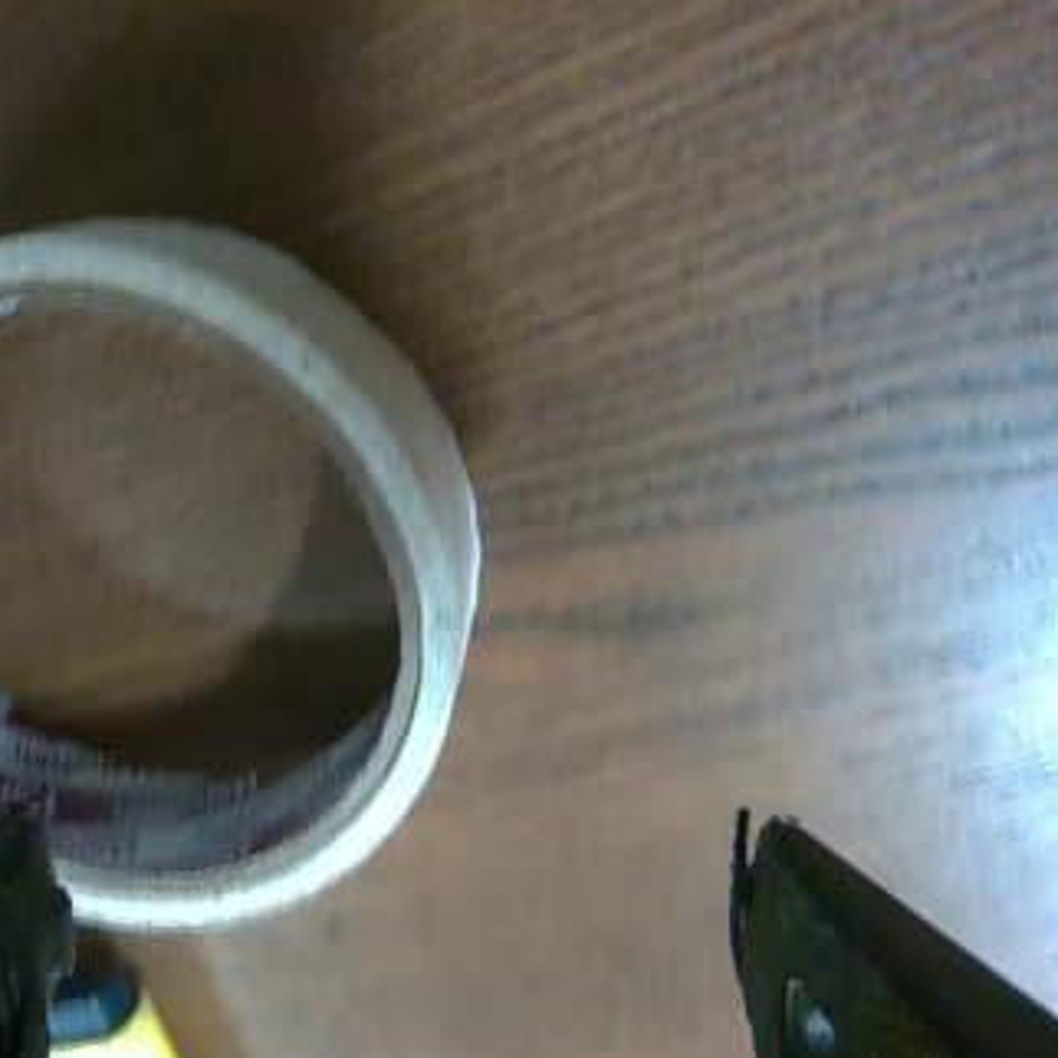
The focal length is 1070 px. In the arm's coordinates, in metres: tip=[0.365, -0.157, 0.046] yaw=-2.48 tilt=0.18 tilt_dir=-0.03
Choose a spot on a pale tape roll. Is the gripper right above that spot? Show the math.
Pale tape roll: at (192, 849)
Spot straight below the gripper: (445, 690)
Offset right in the picture: about -0.036 m
Offset up in the picture: about -0.033 m
Picture right, in the arm's axes = (cos(yaw), sin(yaw)) = (cos(-2.48), sin(-2.48)) = (-0.789, -0.614)
Picture up, in the arm's axes = (-sin(yaw), cos(yaw)) = (0.614, -0.789)
Move = offset right * picture right + offset up * picture up = -0.036 * (-0.789, -0.614) + (-0.033) * (0.614, -0.789) = (0.008, 0.048) m
Target = tip + move = (0.365, -0.157) + (0.008, 0.048) = (0.373, -0.109) m
Distance to move = sqrt(0.008^2 + 0.048^2) = 0.049 m
Lined up (within 0.02 m)? 0.049 >= 0.02, so no
